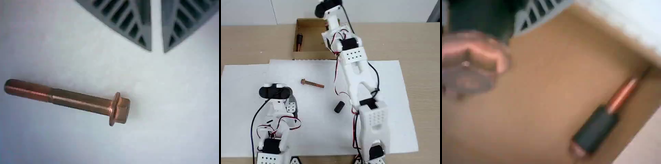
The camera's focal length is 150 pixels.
How far back from the lens is pixel <179, 31>?
A. 31 cm B. 7 cm C. 15 cm D. 64 cm
B.

